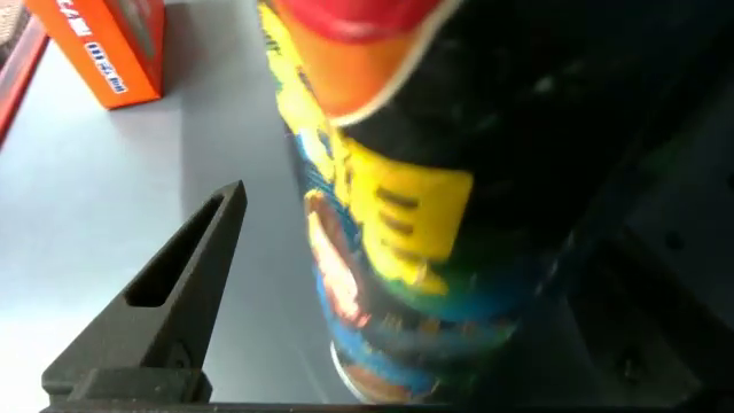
Can you tell how far point (x=119, y=111) is from the camera?
A: 12 inches
B: 20 inches
A
Which is the more distant of point (x=132, y=361) and point (x=39, y=203)?
A: point (x=132, y=361)
B: point (x=39, y=203)
B
Measure point (x=211, y=132) to point (x=653, y=359), straight line.
A: 22 inches
B: 11 inches
B
What distance is point (x=211, y=132) from the camera at?
A: 11 inches
B: 8 inches
C: 5 inches
A
Which one is deeper in the image, point (x=653, y=359) or point (x=92, y=127)?
A: point (x=653, y=359)
B: point (x=92, y=127)
B
What distance separates point (x=593, y=329) from the camera?
A: 2 inches
B: 4 inches
B
